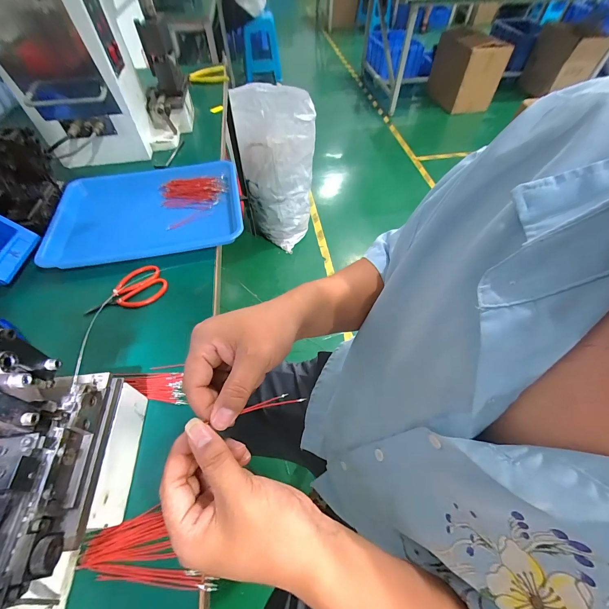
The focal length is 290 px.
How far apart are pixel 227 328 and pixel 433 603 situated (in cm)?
26.5

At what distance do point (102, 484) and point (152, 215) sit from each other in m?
0.459

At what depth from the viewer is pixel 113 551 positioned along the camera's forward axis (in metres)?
0.272

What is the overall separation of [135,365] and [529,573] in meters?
0.425

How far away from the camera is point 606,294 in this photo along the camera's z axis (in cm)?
14.7

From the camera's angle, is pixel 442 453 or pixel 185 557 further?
pixel 442 453

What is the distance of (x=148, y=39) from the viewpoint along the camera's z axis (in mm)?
643

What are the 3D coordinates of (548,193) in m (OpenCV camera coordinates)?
(0.154, -0.070, 0.186)

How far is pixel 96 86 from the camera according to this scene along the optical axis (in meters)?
0.418

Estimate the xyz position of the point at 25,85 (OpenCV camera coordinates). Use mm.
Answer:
(-387, -304, 409)

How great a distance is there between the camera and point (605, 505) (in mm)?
136

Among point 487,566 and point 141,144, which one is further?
point 141,144

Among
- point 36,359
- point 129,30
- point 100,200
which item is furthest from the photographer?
point 129,30

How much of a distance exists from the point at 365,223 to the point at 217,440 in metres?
1.590

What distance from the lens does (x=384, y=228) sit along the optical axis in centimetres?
161.9

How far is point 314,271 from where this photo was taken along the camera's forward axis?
5.086ft

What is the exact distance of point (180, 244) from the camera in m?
0.496

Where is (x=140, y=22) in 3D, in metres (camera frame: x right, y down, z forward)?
(-0.345, -0.596, 0.623)

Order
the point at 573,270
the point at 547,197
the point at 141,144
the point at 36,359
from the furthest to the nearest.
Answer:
the point at 141,144, the point at 36,359, the point at 547,197, the point at 573,270

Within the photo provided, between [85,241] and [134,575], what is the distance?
47.5cm

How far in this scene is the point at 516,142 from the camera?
0.211 meters

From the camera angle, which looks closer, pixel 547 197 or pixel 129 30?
pixel 547 197

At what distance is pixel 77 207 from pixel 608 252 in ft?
2.336
